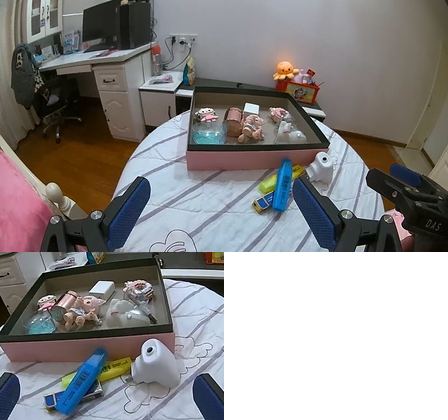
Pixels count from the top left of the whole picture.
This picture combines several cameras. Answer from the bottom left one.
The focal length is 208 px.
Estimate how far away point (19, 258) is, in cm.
118.5
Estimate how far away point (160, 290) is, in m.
0.409
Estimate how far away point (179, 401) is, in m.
0.228
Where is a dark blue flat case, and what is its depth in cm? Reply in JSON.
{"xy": [50, 401], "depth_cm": 25.4}
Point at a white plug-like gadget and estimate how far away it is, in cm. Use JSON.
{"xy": [156, 363], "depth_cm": 23.4}
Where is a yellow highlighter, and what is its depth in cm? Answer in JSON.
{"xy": [116, 365], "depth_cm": 28.6}
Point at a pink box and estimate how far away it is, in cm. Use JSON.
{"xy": [75, 348], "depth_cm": 30.1}
